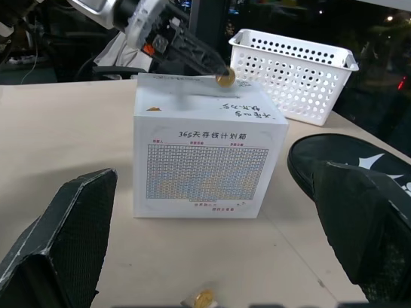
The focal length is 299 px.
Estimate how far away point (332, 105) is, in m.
0.581
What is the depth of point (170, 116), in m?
0.300
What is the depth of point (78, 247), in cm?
7.0
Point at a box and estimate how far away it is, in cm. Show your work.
Position in the image: (205, 160)
Opposite edges: (132, 145), (281, 147)
Span in the image = √((281 − 132)² + (147 − 145)²) = 149 px
True span ≈ 16.1 cm
Distance from the camera = focal length × true span ÷ span in the image = 299 × 16.1 ÷ 149 = 32.3 cm
